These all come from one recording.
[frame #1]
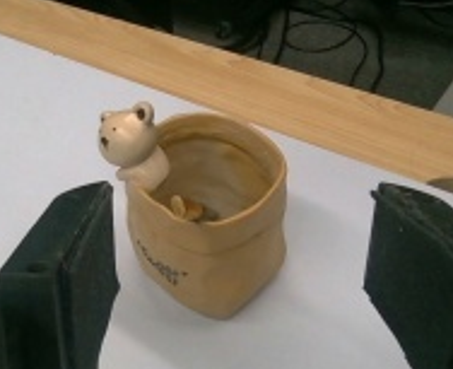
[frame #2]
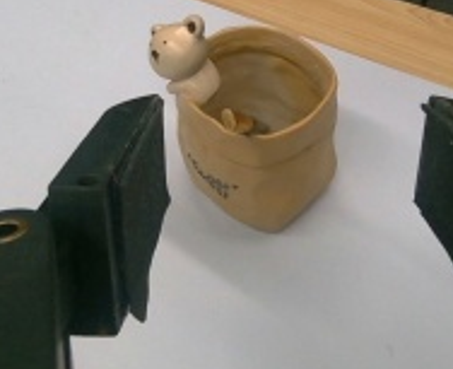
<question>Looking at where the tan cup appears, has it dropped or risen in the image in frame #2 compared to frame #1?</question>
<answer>risen</answer>
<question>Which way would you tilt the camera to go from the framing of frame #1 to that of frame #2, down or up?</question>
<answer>down</answer>
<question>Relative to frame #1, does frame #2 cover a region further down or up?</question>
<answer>down</answer>
